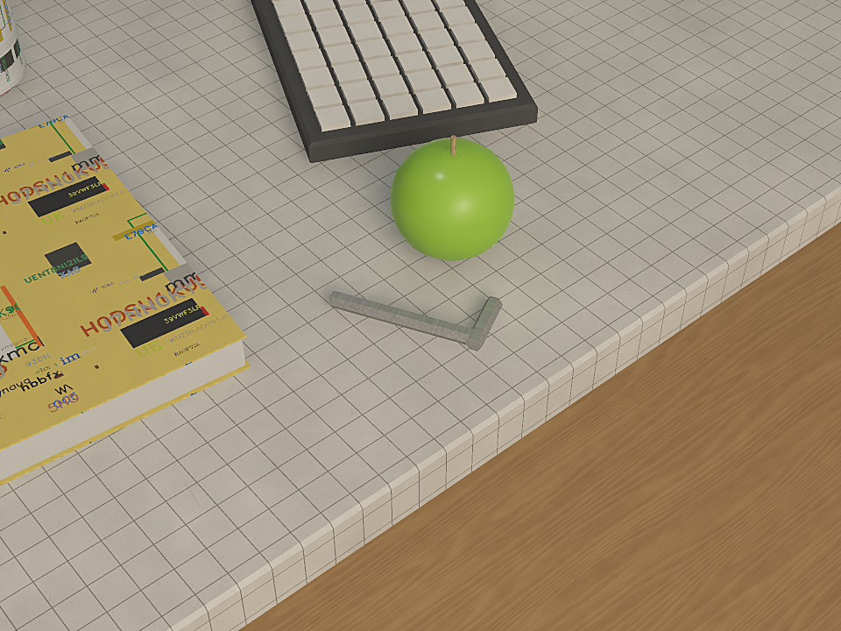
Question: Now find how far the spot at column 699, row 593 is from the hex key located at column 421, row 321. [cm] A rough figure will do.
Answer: 95 centimetres

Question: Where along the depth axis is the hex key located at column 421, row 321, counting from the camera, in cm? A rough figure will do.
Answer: 62 centimetres

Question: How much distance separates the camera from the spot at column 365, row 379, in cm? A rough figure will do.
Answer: 60 centimetres

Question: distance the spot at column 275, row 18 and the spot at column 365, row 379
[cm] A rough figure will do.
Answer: 29 centimetres

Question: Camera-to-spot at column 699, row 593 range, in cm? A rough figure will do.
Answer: 147 centimetres

